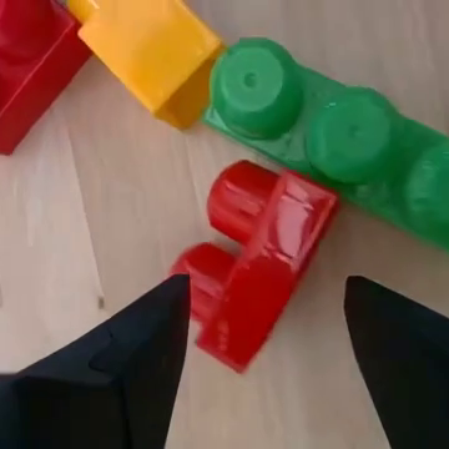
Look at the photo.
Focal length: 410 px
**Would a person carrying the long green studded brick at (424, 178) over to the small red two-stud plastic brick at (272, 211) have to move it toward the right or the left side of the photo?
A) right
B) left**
B) left

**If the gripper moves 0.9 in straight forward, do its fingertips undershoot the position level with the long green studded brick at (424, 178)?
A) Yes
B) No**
B) No

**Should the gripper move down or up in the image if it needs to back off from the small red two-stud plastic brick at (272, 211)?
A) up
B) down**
B) down

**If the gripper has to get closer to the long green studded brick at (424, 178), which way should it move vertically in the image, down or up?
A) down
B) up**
B) up

